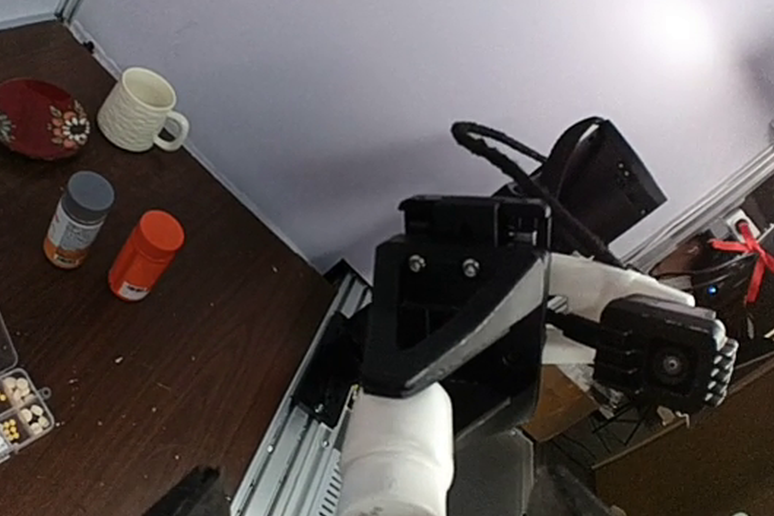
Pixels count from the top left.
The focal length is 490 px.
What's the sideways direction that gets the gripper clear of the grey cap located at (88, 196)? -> right
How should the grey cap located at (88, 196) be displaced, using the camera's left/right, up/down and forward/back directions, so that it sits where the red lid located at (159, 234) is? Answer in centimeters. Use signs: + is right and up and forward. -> 6.2, -3.7, 4.3
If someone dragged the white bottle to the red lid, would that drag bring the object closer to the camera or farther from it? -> farther
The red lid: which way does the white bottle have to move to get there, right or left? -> left
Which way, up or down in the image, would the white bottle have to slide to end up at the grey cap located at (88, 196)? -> up
